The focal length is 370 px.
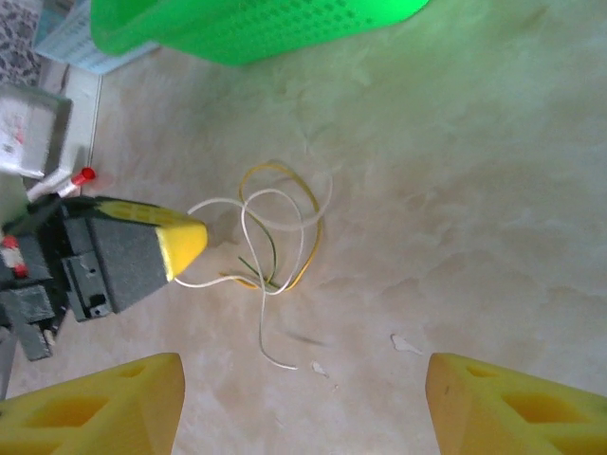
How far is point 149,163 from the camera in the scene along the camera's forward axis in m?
0.381

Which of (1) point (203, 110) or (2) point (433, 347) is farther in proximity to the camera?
(1) point (203, 110)

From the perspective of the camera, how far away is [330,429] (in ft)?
0.621

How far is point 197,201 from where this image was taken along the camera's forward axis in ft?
1.011

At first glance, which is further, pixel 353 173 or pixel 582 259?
pixel 353 173

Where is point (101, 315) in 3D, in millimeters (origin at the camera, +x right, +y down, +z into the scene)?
(-116, 48, 211)

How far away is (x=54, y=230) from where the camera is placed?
0.188 metres

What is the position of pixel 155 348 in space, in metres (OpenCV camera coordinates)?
(-0.126, 0.099, 0.313)

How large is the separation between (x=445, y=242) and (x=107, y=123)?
18.65 inches

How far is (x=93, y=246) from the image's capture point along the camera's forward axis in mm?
199

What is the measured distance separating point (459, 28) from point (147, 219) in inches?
7.64

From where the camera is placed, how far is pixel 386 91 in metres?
0.203

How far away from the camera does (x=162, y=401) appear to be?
8.1cm

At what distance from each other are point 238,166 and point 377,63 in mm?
123

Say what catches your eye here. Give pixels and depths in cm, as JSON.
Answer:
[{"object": "white scrap", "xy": [405, 345], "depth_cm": 17.1}]

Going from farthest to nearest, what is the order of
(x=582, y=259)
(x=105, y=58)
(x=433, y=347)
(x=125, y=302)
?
(x=105, y=58), (x=125, y=302), (x=433, y=347), (x=582, y=259)

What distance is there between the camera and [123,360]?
0.346 meters

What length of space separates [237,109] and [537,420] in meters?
0.276
